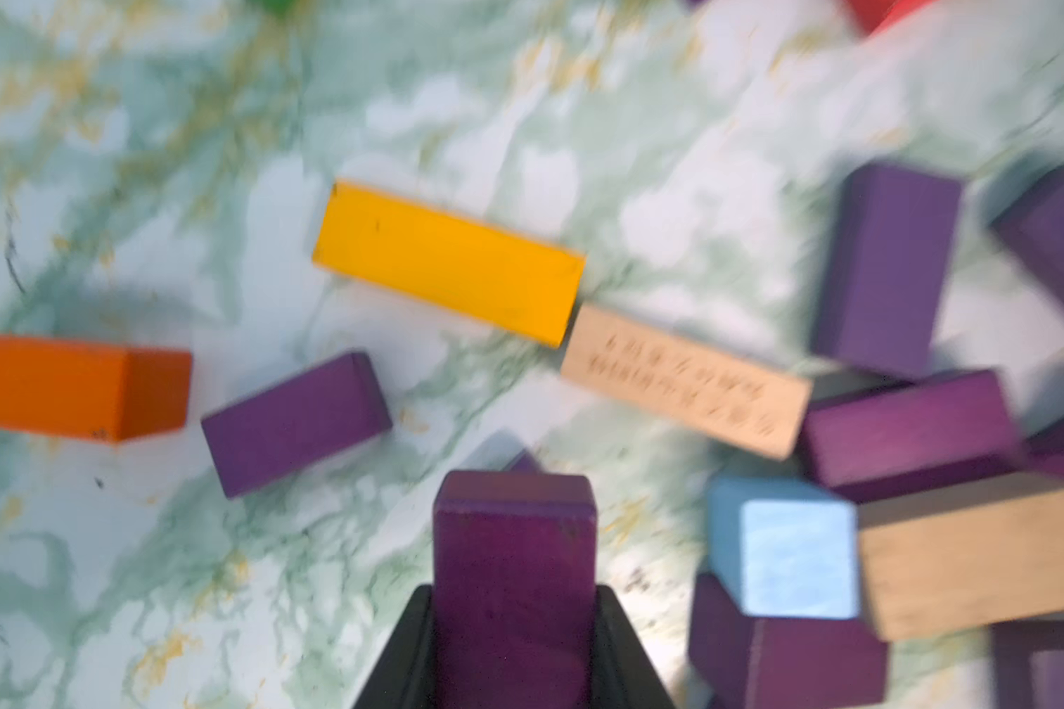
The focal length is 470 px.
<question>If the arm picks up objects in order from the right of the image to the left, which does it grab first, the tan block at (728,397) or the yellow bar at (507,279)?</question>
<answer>the tan block</answer>
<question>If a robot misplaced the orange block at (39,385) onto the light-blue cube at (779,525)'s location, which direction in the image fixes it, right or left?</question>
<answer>left</answer>
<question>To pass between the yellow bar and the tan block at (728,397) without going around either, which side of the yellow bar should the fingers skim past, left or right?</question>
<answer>right</answer>
